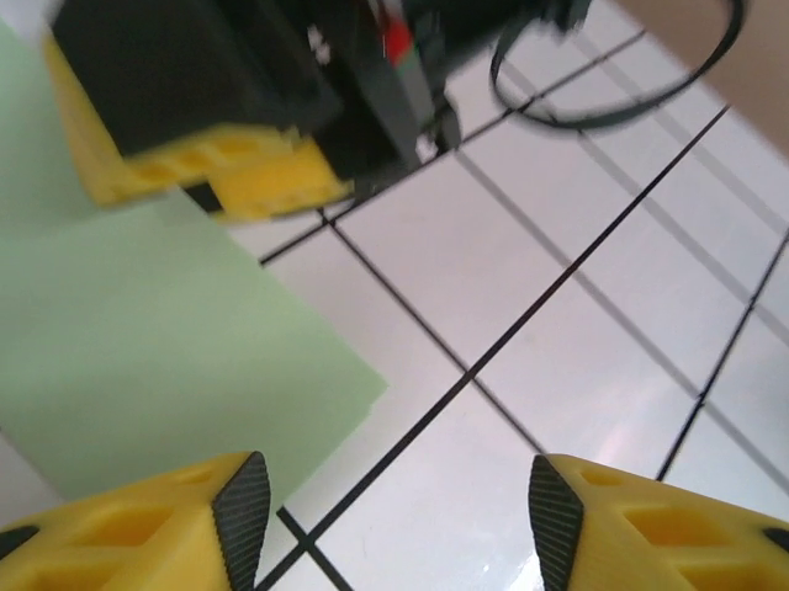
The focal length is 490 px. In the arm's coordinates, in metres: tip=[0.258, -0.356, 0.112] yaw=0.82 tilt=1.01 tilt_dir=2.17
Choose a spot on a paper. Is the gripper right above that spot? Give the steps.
Paper: pixel (162, 334)
Where the gripper would land: (304, 520)
Error right in the image ~ -0.062 m
Error up in the image ~ 0.065 m
Image right, in the arm's axes = (cos(yaw), sin(yaw)) = (cos(0.82), sin(0.82)) = (0.682, 0.731)
Image up, in the arm's axes = (-sin(yaw), cos(yaw)) = (-0.731, 0.682)
Move = error right * image right + error up * image up = -0.062 * (0.682, 0.731) + 0.065 * (-0.731, 0.682) = (-0.090, -0.001) m
Goal = tip + move = (0.258, -0.356) + (-0.090, -0.001) = (0.168, -0.357) m
Distance to move = sqrt((-0.090)**2 + (-0.001)**2) = 0.090 m
Lined up (within 0.02 m)? 0.090 >= 0.02, so no
